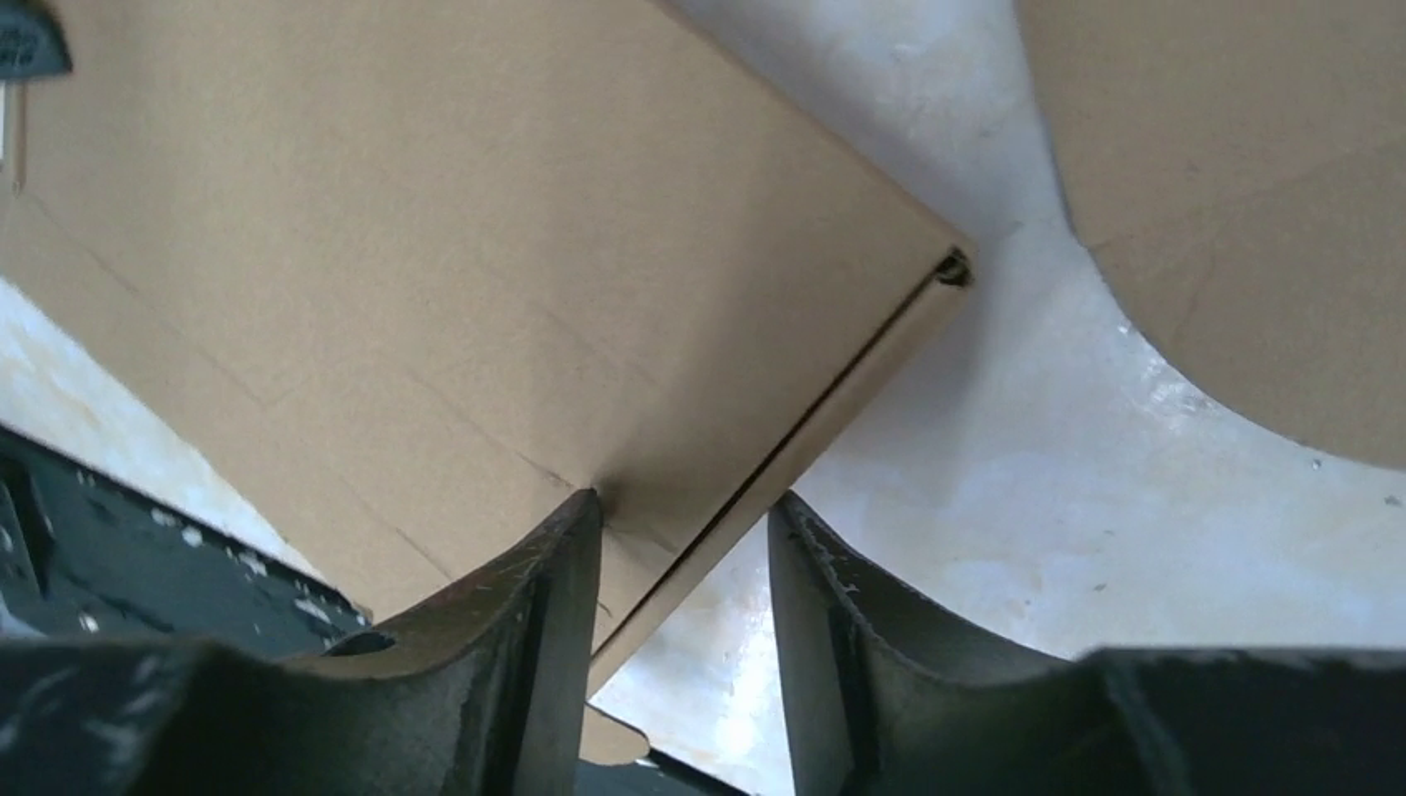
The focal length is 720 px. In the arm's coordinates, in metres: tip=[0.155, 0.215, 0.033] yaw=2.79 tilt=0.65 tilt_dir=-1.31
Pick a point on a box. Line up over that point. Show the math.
Box: at (471, 257)
Spot straight below the gripper: (684, 501)
Error right in the picture ≈ -0.041 m
Error up in the picture ≈ 0.049 m
Picture right, in the arm's axes = (cos(yaw), sin(yaw)) = (cos(2.79), sin(2.79)) = (-0.939, 0.344)
Picture up, in the arm's axes = (-sin(yaw), cos(yaw)) = (-0.344, -0.939)
Move = error right * picture right + error up * picture up = -0.041 * (-0.939, 0.344) + 0.049 * (-0.344, -0.939) = (0.022, -0.060) m
New position = tip + move = (0.155, 0.215) + (0.022, -0.060) = (0.177, 0.155) m
Length of the move = sqrt(0.022^2 + (-0.060)^2) = 0.064 m
Lined up to begin with (within 0.02 m)? 0.064 >= 0.02, so no
